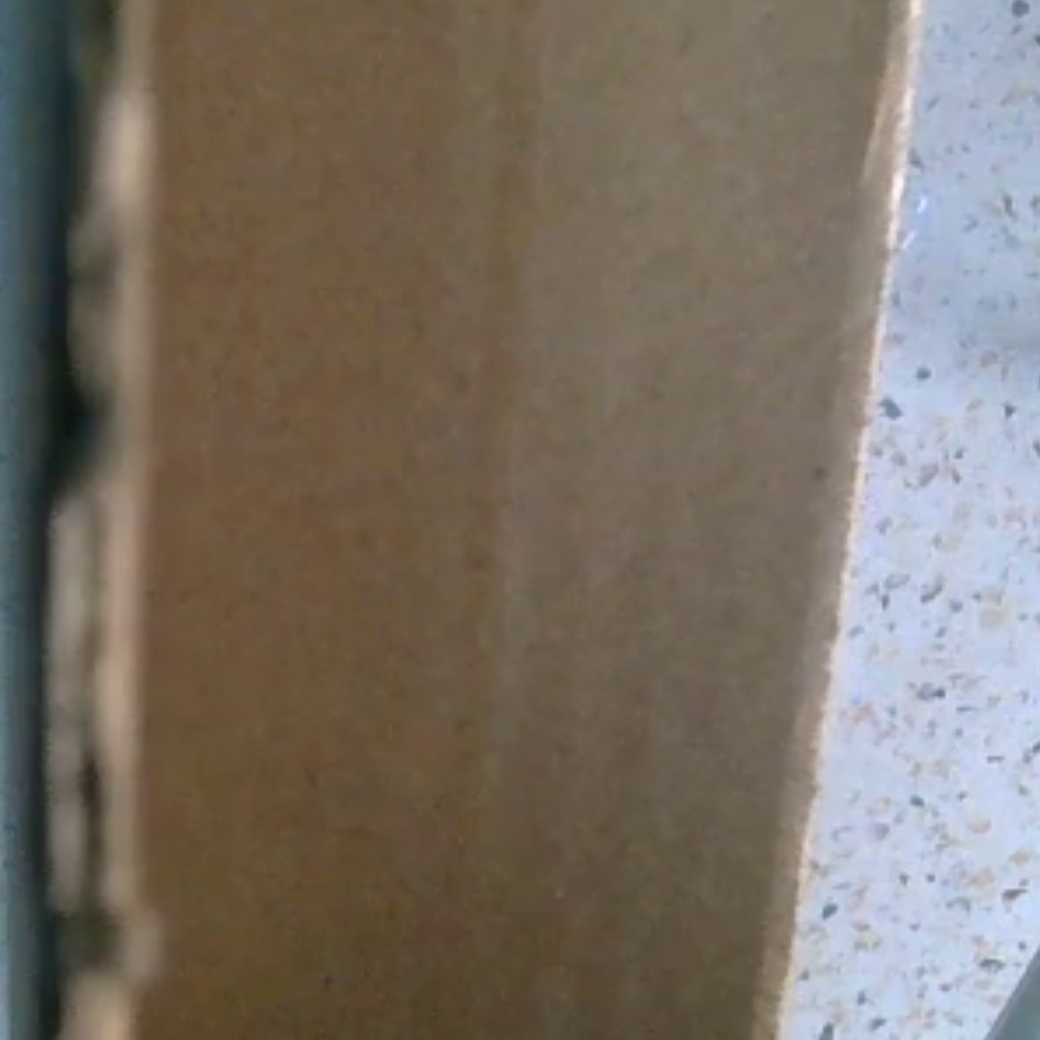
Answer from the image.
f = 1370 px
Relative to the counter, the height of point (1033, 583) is 0 millimetres.
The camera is 200 millimetres above the counter.
